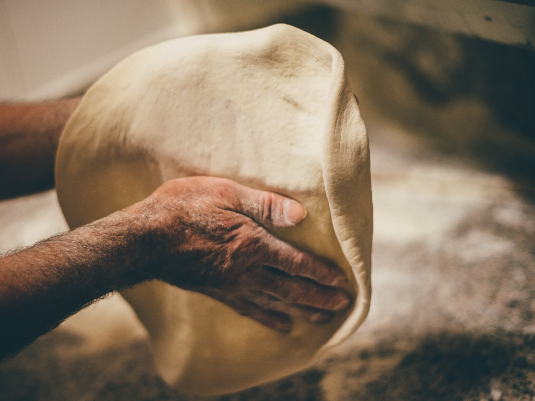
1. What is the depth value of the pizza dough at (240, 141) in centimeters? Leave out the unit.
47
2. The spot at (533, 272) is how far from the camera in centimeters? Leave out the unit.
64
3. How far from the spot at (533, 272) is the pizza dough at (240, 141) in centimeters? Leave out the unit.
39
4. The spot at (76, 180): more than 30 centimetres from the lens or not? Yes or no?
yes
5. how far away is the spot at (205, 171) from the camera in this shot
Measure in centimeters. Leave out the unit.
48
6. need distance the spot at (205, 171) to the spot at (142, 139)
Measure in centimeters. Leave out the unit.
6
7. Tell me the distance from the viewpoint to the spot at (142, 139). Measure in centimeters. Leave out the unit.
49
